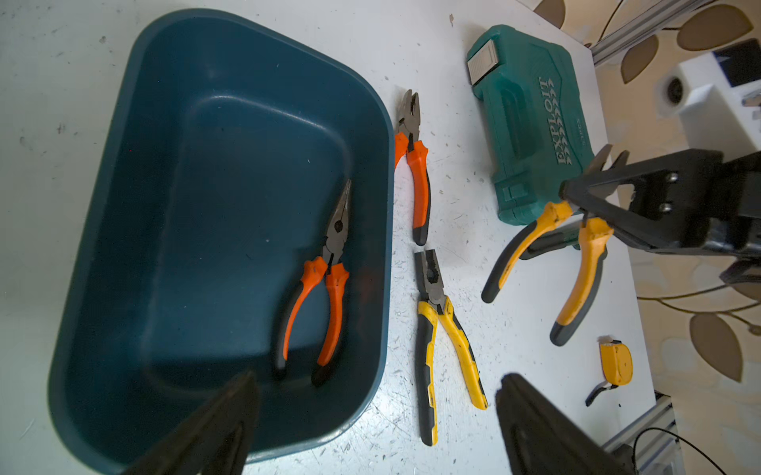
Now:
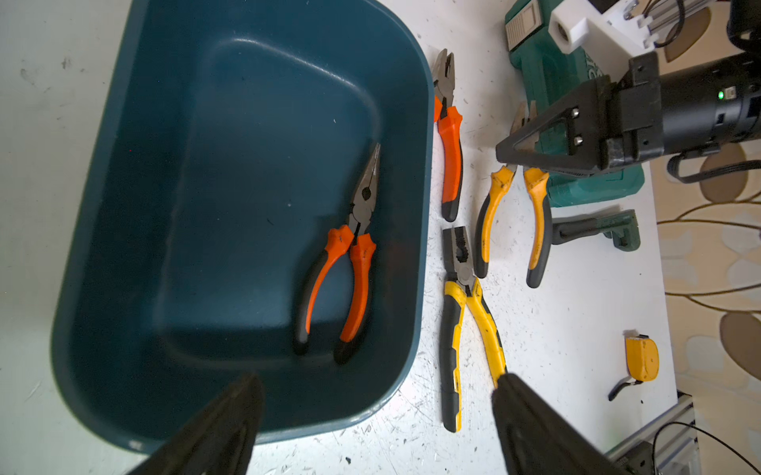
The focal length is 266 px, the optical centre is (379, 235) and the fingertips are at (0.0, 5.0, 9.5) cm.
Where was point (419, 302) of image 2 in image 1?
[385, 326]
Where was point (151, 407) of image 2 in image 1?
[137, 437]
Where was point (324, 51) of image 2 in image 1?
[297, 101]
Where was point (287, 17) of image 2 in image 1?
[261, 76]
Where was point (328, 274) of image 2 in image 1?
[304, 303]
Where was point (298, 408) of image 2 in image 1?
[278, 429]
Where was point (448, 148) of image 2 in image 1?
[416, 178]
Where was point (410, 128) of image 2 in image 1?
[376, 164]
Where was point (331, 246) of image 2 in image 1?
[306, 277]
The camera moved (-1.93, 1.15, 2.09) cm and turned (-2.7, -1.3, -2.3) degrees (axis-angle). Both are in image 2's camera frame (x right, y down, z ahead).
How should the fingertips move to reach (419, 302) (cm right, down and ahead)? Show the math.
Same point in image 1: (385, 326)
Lens distortion: small
Without the rotation = (385, 326) rotated by (2.7, 1.3, 2.3) degrees = (388, 313)
Disparity in x = 388 - 419 = -31 px
Pixels from centre = 388 - 379 = 9 px
Depth = (focal length * move right - pixels from centre * move ahead) / disparity = (266 * (-1.93) - 9 * 2.09) / (-31) = (-513.38 - 18.81) / (-31) = -532.19 / (-31) = 17.2 cm
Right of the camera ≈ 2.6 cm
Down from the camera ≈ 4.0 cm
From the fingertips = (right, down, depth) - fingertips = (2.6, 4.0, 17.2) - (0.0, 5.0, 9.5) = (2.6, -1.0, 7.7) cm
Between the fingers? no
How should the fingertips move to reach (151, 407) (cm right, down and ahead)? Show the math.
Same point in image 1: (137, 437)
Lens distortion: small
Without the rotation = (137, 437) rotated by (2.7, 1.3, 2.3) degrees = (148, 405)
Disparity in x = 148 - 151 = -3 px, too small to triangulate
Depth by eye ≈ 12.2 cm
Right of the camera ≈ -10.5 cm
Down from the camera ≈ 7.4 cm
From the fingertips = (right, down, depth) - fingertips = (-10.5, 7.4, 12.2) - (0.0, 5.0, 9.5) = (-10.5, 2.4, 2.7) cm
Between the fingers? no
